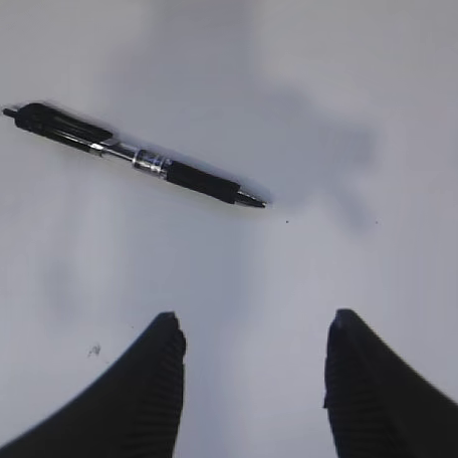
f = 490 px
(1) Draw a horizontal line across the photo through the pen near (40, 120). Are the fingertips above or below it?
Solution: below
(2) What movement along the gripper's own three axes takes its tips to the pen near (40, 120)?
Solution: 4.2 inches to the left, 0.6 inches up, 6.4 inches forward
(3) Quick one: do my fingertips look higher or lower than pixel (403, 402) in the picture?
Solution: higher
